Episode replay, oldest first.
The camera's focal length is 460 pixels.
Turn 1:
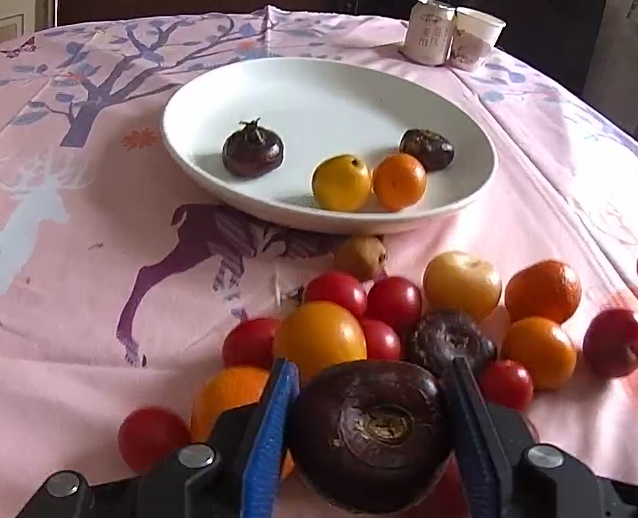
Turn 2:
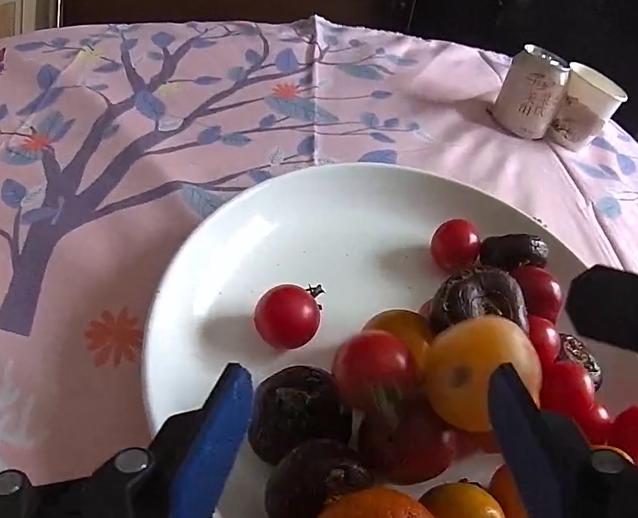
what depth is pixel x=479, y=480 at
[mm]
181mm
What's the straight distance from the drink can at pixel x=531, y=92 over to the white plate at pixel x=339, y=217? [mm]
279mm
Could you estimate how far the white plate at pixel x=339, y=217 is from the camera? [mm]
268mm
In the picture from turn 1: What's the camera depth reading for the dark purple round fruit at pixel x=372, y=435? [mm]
99mm
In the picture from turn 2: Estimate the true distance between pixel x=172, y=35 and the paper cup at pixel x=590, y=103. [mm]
463mm
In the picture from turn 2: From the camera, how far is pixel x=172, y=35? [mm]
452mm
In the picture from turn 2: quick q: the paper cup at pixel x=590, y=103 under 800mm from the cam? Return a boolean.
true
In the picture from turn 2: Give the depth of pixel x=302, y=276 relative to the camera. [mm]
245mm
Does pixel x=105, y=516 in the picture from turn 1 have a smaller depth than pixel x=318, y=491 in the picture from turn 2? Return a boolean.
true
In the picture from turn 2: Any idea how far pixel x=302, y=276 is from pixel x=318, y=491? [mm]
127mm
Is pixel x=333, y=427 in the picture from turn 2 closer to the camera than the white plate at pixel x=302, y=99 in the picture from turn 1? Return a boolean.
true
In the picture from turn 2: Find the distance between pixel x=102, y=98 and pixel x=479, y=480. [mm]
400mm
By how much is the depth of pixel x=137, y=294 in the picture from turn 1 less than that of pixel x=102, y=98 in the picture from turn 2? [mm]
122mm
